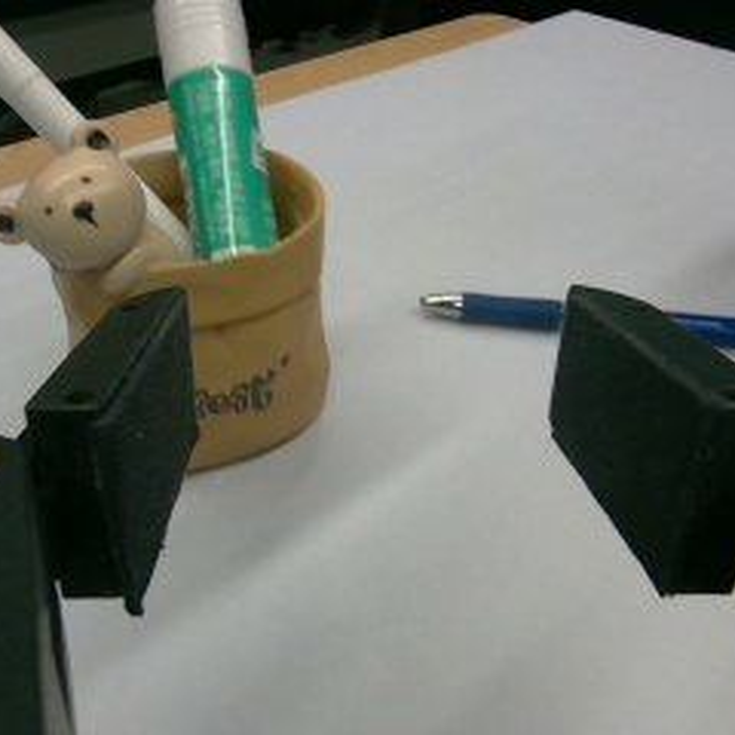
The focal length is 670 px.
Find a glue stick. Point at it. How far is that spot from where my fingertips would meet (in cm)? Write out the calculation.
Where the fingertips would meet: at (389, 380), depth ≈ 11.2 cm
Glue stick: at (203, 38), depth ≈ 18.4 cm
Ahead = object depth - fingertip depth = 18.4 - 11.2 = 7.2 cm
Right of the fingertips ≈ -4.5 cm
Down from the fingertips ≈ -9.4 cm
Total distance = √(ahead² + right² + down²) = √(7.2² + (-4.5)² + (-9.4)²) = 12.7 cm
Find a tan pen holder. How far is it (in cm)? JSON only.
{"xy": [261, 359], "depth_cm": 18.7}
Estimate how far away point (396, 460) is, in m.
0.22
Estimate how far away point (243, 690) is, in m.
0.16
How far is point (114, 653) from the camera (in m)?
0.17
